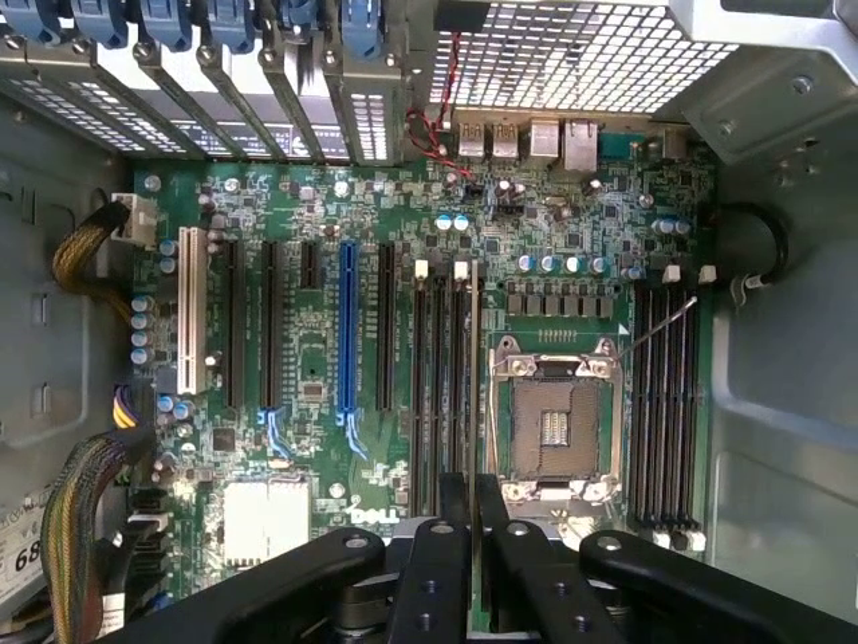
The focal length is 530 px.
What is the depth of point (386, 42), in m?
0.175
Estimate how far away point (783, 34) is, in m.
0.161
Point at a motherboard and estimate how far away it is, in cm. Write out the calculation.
Location: (329, 311)
Opposite edges: (135, 381), (707, 346)
Span in the image = sqrt((707 - 135)^2 + (381 - 346)^2) = 573 px
Real span ≈ 31.8 cm
Distance from the camera = focal length * real span / span in the image = 530 * 31.8 / 573 = 29.4 cm
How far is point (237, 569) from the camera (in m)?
0.287
